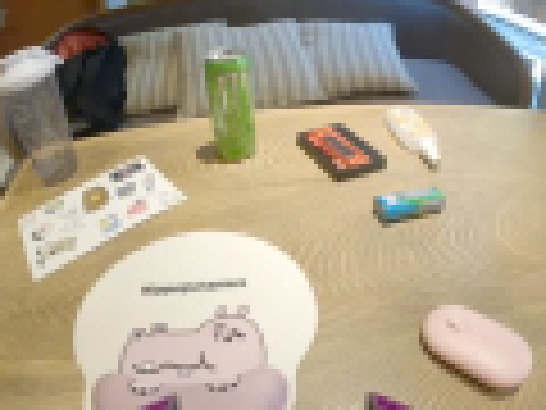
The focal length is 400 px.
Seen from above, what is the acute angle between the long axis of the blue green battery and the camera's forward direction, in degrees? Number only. 84
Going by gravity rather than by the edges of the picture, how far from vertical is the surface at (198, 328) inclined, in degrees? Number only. 88
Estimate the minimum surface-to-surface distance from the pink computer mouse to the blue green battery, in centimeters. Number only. 13
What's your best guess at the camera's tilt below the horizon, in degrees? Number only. 38
